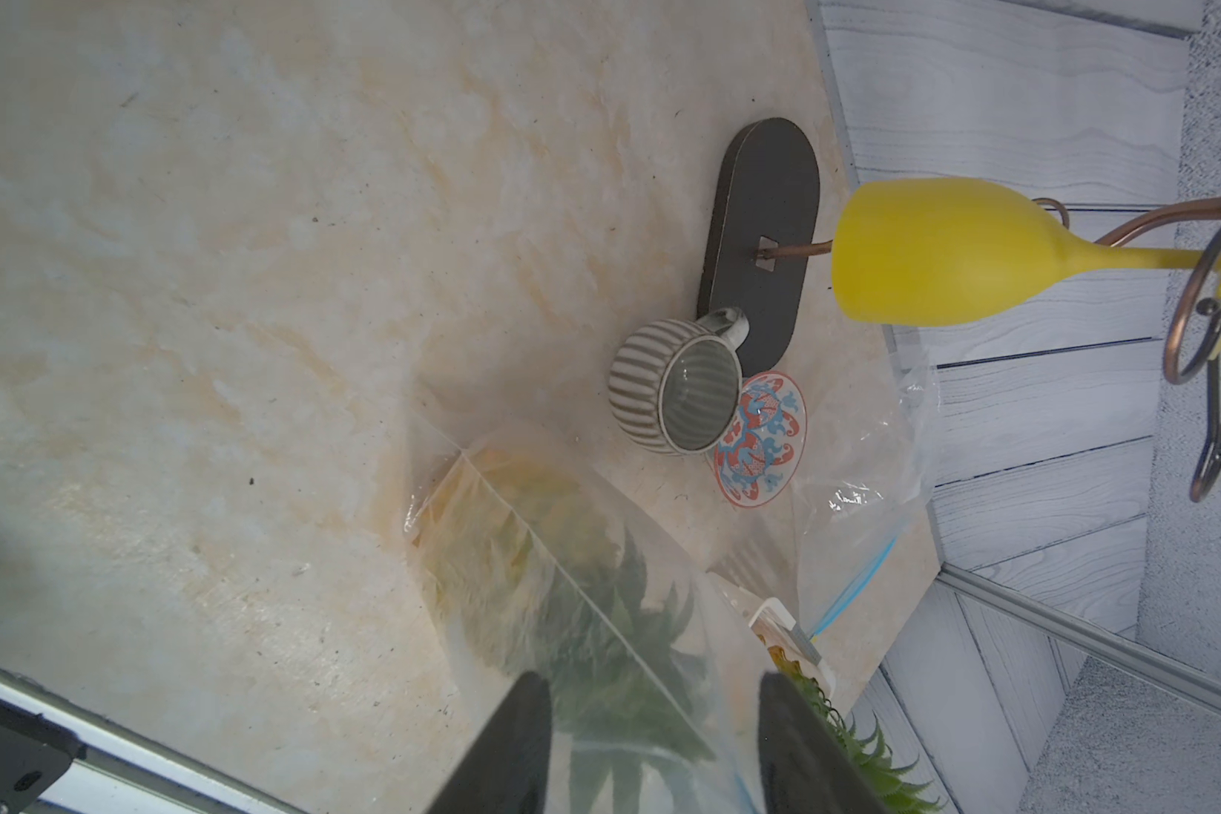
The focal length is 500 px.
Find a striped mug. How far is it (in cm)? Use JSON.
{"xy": [675, 360], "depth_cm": 35.7}
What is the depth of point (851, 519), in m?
0.67
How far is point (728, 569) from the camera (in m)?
0.55
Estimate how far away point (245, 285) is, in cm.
27.2
